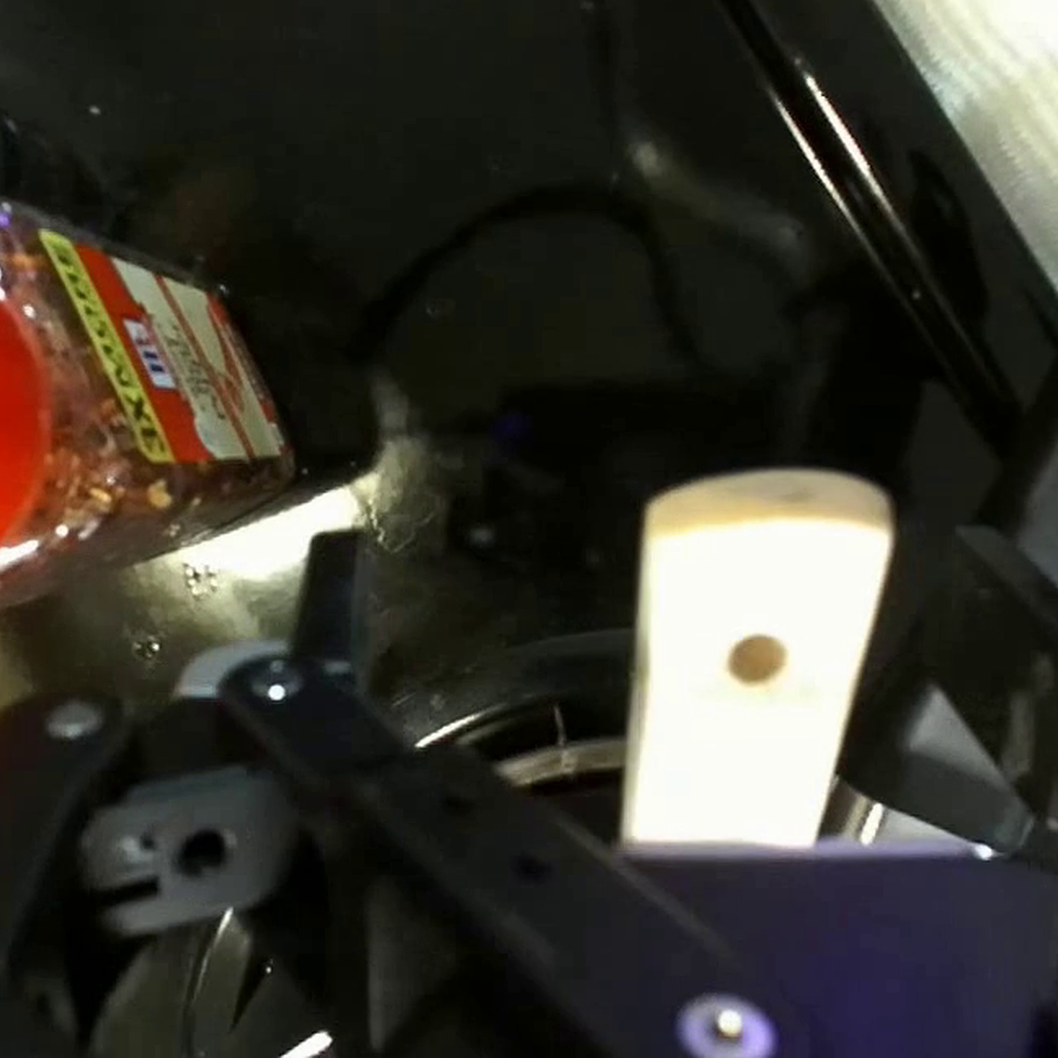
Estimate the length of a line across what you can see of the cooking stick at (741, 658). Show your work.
Actual size: about 2.6 cm
Endpoints: (635, 651), (863, 668)
Apparent size = sqrt((863 - 635)^2 + (668 - 651)^2) = 229 px
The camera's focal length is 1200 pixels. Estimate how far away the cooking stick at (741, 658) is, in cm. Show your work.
Distance = focal length * actual size / apparent size = 1200 * 2.6 / 229 = 13.6 cm
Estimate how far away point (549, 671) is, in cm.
29.1
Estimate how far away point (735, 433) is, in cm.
28.5
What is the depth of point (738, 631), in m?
0.138
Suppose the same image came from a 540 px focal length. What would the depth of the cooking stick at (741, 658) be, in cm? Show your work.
Distance = focal length * actual size / apparent size = 540 * 2.6 / 229 = 6.1 cm
